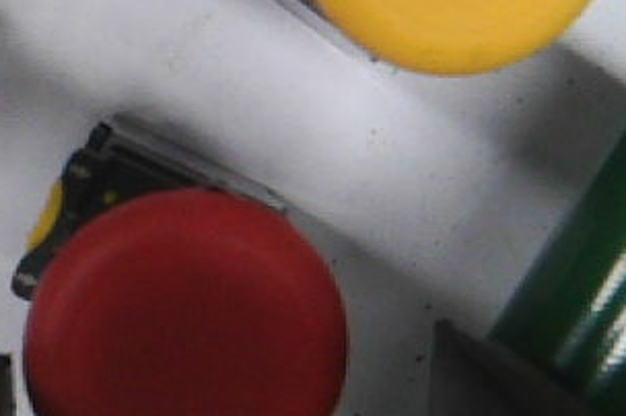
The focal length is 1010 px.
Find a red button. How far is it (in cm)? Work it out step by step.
Pixel: (188, 320)
Edge pixels: (25, 348), (346, 348)
Size in the image = 346 - 25 = 321 px
Real size ~ 3.8 cm
Distance from the camera = focal length * real size / size in the image = 1010 * 3.8 / 321 = 12.0 cm
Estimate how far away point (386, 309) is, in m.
0.200
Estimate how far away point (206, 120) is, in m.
0.190
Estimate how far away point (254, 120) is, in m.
0.191
